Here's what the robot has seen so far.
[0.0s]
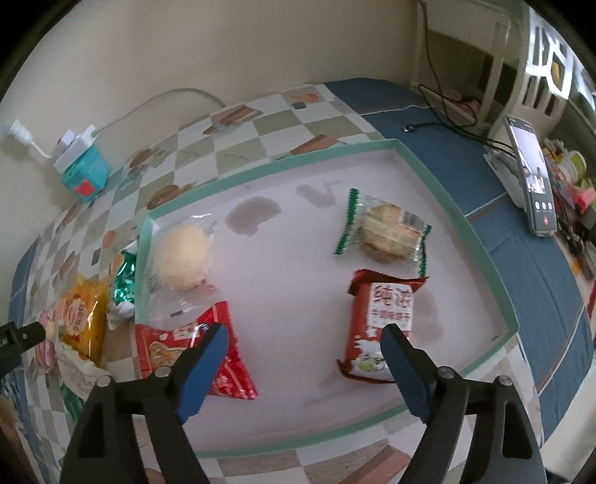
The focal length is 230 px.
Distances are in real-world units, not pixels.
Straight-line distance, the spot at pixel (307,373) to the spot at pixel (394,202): 17.7 cm.
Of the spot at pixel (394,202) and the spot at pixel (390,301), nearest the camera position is the spot at pixel (390,301).
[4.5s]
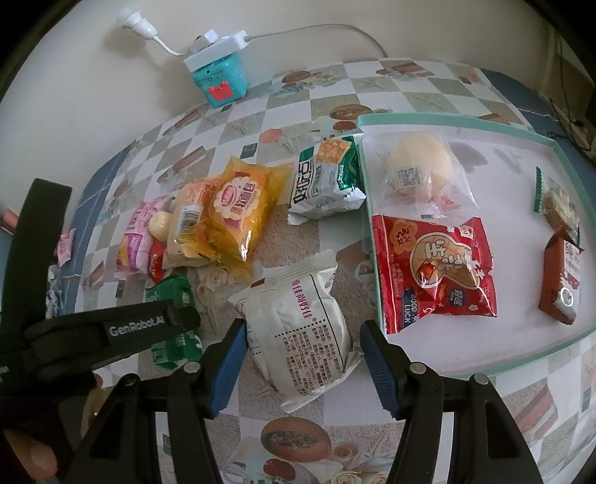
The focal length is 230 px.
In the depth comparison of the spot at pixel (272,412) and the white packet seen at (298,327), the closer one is the white packet seen at (298,327).
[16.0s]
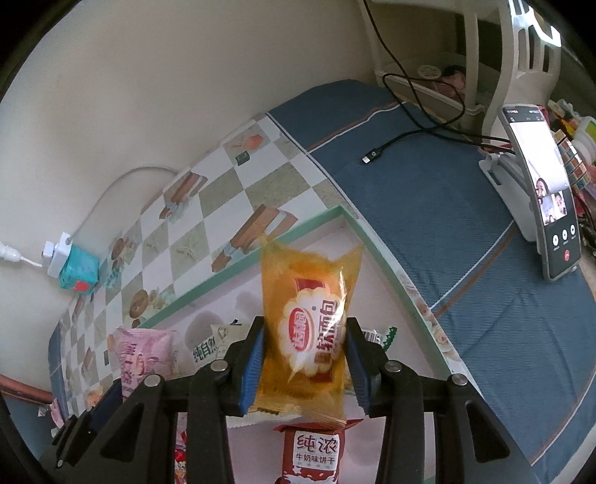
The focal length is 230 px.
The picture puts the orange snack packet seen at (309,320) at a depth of 10.2 cm.
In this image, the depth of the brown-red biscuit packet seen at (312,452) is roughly 11.7 cm.
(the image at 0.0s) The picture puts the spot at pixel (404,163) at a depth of 22.1 cm.
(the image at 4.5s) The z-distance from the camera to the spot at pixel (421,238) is 11.8 cm.
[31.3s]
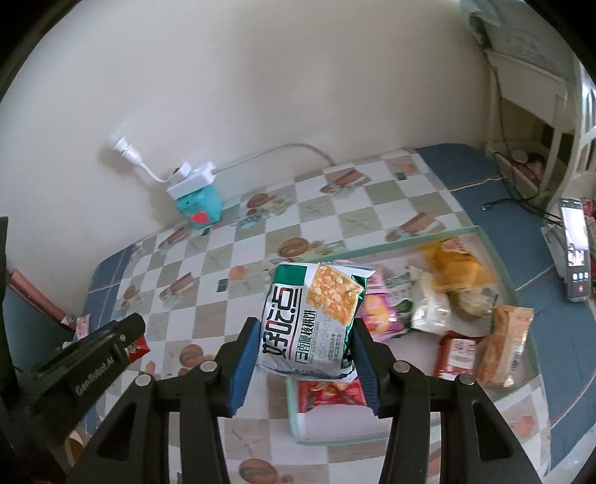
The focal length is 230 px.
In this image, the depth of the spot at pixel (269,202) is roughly 47.1 cm.
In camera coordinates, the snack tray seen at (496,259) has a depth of 23.0 cm.
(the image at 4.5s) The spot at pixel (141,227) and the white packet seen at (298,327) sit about 21.8 cm from each other.
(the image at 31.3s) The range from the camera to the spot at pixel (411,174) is 40.2 cm.
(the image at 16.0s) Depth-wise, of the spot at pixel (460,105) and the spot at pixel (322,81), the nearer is the spot at pixel (460,105).
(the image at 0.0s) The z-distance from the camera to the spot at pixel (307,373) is 15.2 cm.
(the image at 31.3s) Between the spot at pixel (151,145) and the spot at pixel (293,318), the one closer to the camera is the spot at pixel (293,318).
